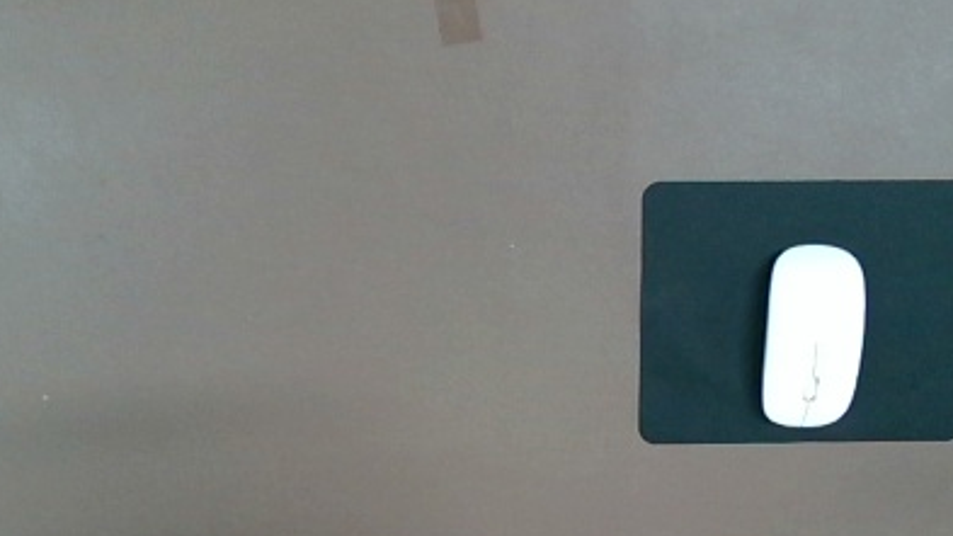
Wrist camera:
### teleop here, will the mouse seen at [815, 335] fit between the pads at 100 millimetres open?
Yep

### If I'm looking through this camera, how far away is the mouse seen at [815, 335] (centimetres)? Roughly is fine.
58 centimetres

